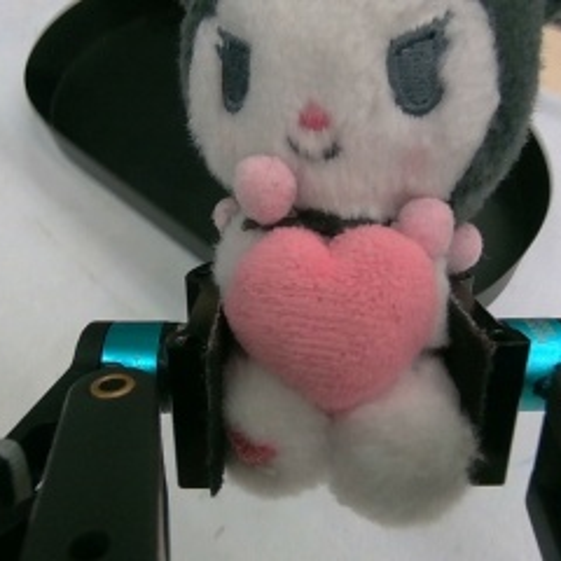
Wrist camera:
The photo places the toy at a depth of 67 mm.
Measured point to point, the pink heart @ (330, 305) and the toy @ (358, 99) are 28 mm apart.
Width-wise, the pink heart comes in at 28 mm.
